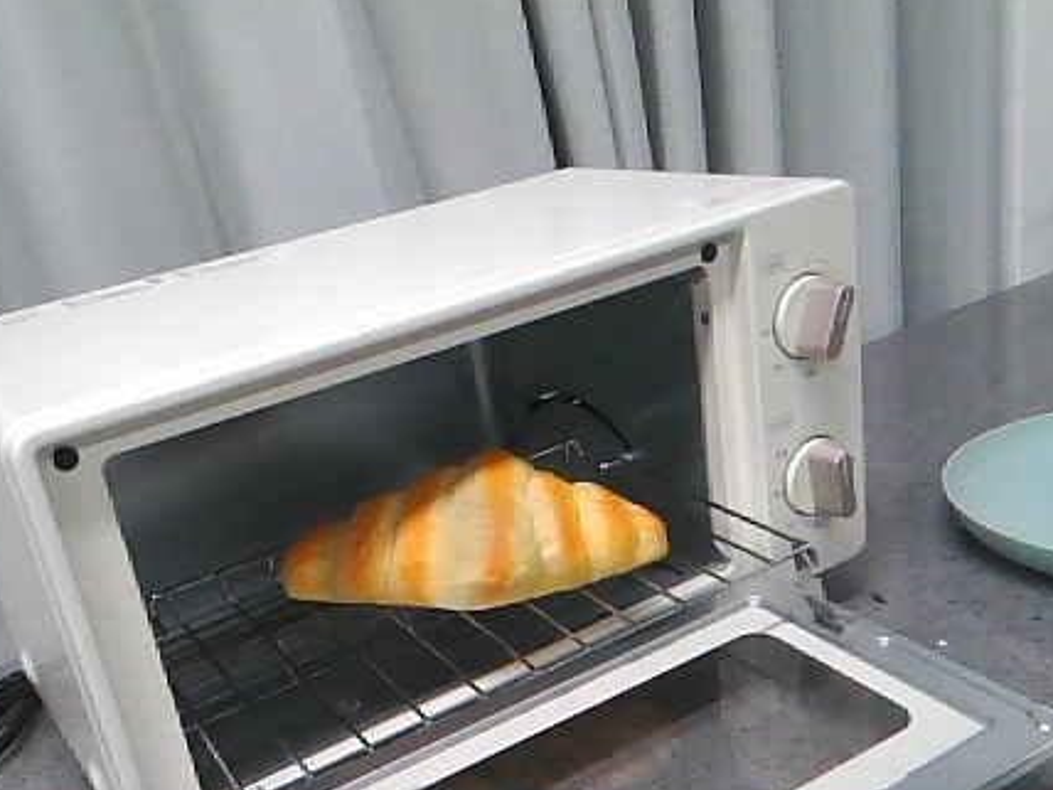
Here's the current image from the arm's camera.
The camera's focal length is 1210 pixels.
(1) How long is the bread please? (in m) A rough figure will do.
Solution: My estimate is 0.14 m.
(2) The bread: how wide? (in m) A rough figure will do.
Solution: 0.06 m
